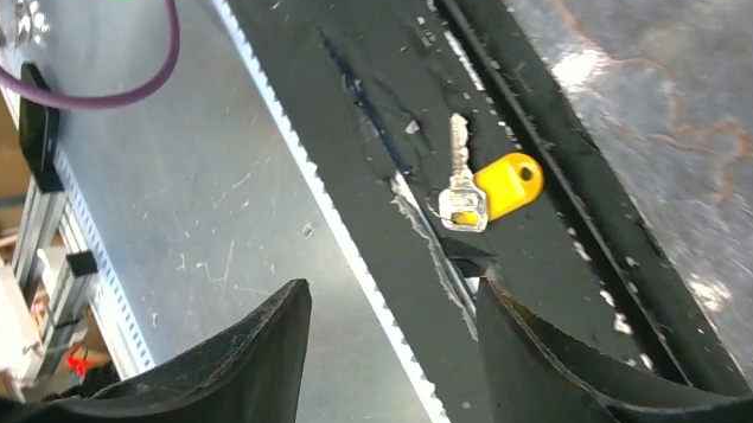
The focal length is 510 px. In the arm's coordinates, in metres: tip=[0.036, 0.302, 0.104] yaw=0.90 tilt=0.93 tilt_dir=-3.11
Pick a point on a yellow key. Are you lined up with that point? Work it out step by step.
Yellow key: at (510, 179)
Spot straight below the gripper: (536, 233)
Error right in the picture: about -0.012 m
Error up in the picture: about 0.022 m
Picture right, in the arm's axes = (cos(yaw), sin(yaw)) = (cos(0.90), sin(0.90)) = (0.622, 0.783)
Picture up, in the arm's axes = (-sin(yaw), cos(yaw)) = (-0.783, 0.622)
Move = error right * picture right + error up * picture up = -0.012 * (0.622, 0.783) + 0.022 * (-0.783, 0.622) = (-0.025, 0.004) m
Target = tip + move = (0.036, 0.302) + (-0.025, 0.004) = (0.011, 0.306) m
Length of the move = sqrt((-0.025)^2 + 0.004^2) = 0.025 m
Lined up (within 0.02 m)? 0.025 >= 0.02, so no
